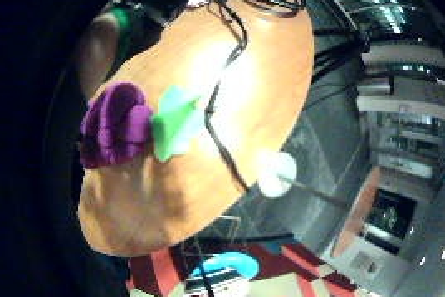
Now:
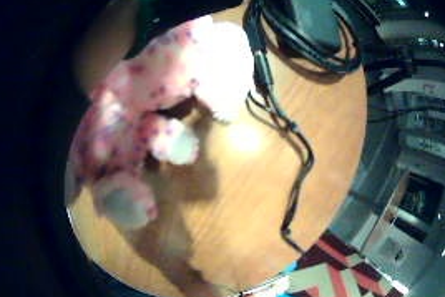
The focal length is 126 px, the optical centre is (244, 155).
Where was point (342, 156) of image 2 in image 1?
[291, 64]
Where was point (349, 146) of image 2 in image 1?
[298, 61]
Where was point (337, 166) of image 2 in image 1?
[286, 69]
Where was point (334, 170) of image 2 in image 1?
[282, 70]
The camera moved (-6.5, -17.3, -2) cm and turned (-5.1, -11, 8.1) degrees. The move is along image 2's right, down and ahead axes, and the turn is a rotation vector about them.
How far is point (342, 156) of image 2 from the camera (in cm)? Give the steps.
Match in image 1: (291, 64)
Lens distortion: too large to triangulate
Depth ≈ 15.6 cm
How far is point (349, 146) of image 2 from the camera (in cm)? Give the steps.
Match in image 1: (298, 61)
Lens distortion: too large to triangulate
Depth ≈ 15.6 cm
